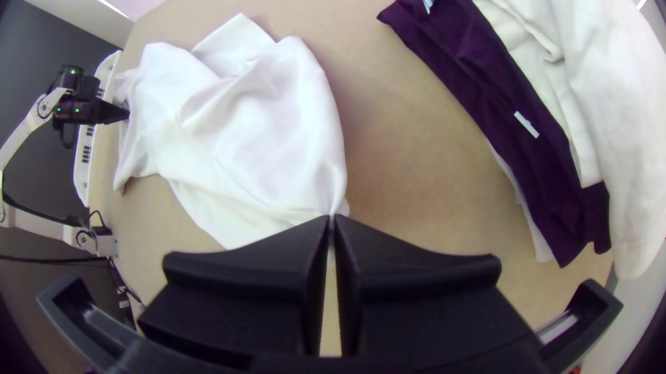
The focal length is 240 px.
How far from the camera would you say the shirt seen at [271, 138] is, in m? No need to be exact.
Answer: 0.22 m
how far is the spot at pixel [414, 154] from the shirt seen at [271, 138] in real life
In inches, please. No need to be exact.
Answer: 5 in
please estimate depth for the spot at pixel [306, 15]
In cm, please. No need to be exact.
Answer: 28 cm
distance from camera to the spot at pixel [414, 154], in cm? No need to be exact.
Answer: 22 cm
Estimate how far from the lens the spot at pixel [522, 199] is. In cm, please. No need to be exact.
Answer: 17 cm
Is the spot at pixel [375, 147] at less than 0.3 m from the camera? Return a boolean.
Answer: true
